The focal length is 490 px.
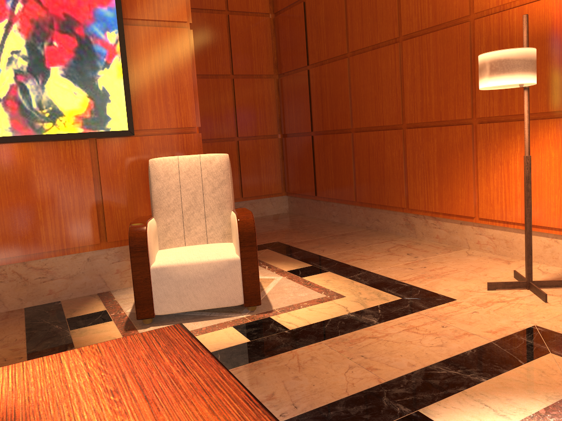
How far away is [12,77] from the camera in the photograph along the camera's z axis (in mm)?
3132

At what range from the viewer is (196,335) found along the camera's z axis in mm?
2652

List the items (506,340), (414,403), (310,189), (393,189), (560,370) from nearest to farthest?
1. (414,403)
2. (560,370)
3. (506,340)
4. (393,189)
5. (310,189)

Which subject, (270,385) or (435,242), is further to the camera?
(435,242)

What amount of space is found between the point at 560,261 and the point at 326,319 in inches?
72.4

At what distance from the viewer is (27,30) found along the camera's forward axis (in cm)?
315

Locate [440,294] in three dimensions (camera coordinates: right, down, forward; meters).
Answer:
(1.00, 0.65, 3.04)

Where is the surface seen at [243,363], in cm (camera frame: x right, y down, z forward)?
(-17, 81, 228)

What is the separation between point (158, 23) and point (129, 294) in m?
2.01

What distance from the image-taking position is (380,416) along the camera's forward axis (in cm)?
178

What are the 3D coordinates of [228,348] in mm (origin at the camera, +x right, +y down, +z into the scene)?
(-268, 797, 2460)

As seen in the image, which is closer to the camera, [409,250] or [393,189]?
[409,250]

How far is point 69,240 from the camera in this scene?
342 centimetres

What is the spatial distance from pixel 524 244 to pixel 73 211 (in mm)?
3304

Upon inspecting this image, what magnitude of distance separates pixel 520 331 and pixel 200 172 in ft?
6.86

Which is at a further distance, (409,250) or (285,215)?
(285,215)

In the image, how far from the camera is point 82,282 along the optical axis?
11.5 ft

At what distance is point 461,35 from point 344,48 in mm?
1562

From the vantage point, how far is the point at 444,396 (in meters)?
1.89

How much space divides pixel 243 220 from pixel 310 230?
100 inches

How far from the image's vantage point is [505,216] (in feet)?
12.2

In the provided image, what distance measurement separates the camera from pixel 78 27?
330cm

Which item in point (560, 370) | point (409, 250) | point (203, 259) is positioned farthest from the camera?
point (409, 250)
